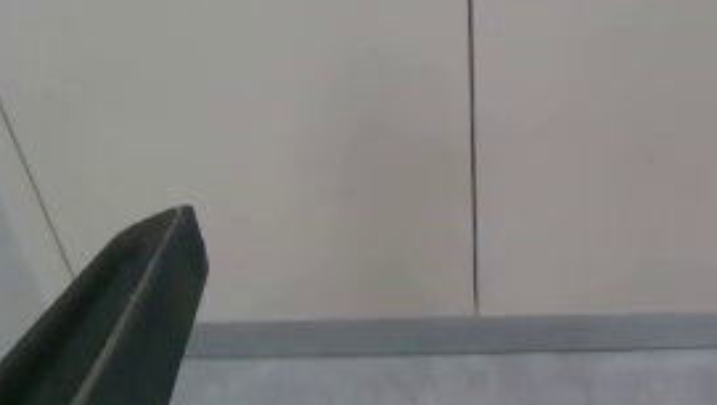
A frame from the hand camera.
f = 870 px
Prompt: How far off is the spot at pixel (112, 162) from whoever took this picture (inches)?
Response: Close to 31.6 in.

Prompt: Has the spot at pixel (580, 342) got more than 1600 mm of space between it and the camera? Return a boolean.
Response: false

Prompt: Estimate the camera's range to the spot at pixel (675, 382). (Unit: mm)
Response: Close to 941 mm.

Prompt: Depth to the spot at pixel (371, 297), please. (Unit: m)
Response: The camera is 0.893 m from the spot at pixel (371, 297).

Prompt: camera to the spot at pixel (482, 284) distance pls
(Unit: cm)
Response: That's 87.4 cm.

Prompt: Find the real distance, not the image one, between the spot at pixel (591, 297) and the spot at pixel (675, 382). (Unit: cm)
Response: I get 17.3 cm.

